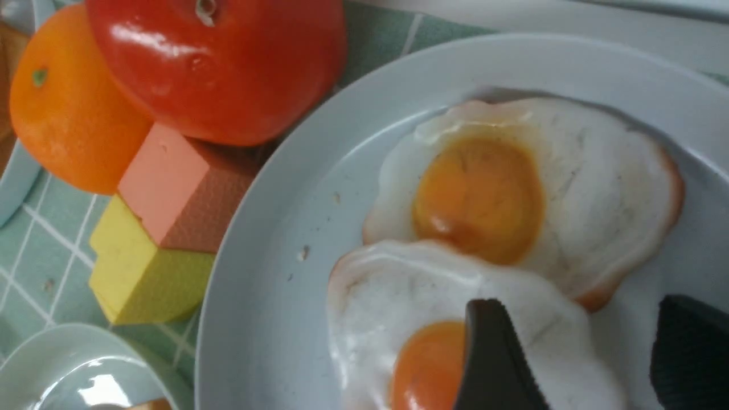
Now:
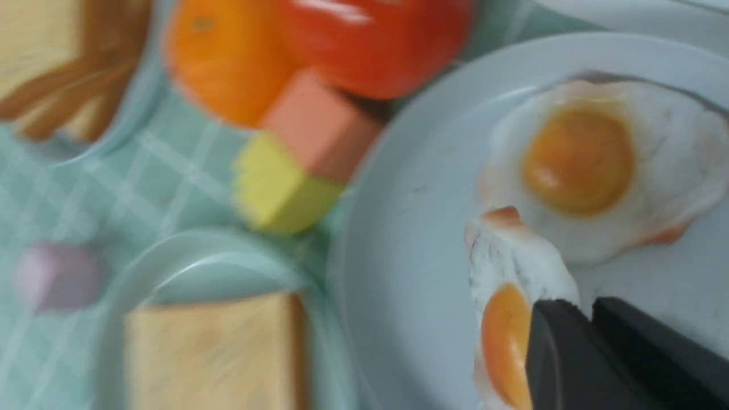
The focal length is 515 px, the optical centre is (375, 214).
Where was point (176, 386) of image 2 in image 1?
out of view
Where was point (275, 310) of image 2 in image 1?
out of view
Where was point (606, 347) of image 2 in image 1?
on the gripper
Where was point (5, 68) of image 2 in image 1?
out of view
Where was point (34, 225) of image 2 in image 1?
out of view
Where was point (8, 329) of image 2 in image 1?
out of view
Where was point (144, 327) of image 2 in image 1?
out of view
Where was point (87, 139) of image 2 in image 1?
out of view
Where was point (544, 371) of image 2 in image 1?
on the gripper
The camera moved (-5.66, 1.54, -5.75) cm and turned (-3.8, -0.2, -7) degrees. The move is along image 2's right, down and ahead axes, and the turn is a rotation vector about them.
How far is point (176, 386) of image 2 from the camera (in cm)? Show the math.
In image 1: out of view, so can't triangulate
Depth by eye ≈ 29.6 cm
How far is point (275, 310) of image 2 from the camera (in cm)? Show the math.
In image 1: out of view, so can't triangulate
Depth by eye ≈ 26.8 cm
